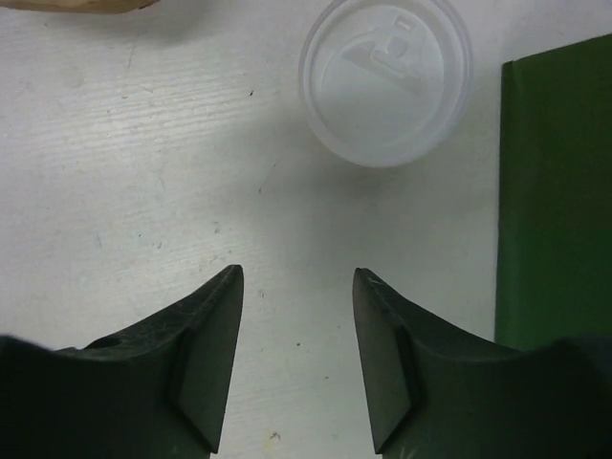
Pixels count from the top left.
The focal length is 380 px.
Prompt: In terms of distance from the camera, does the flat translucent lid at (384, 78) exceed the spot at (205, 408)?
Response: yes

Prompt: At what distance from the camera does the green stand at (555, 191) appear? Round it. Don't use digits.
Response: twenty centimetres

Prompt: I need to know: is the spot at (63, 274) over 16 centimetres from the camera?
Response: yes

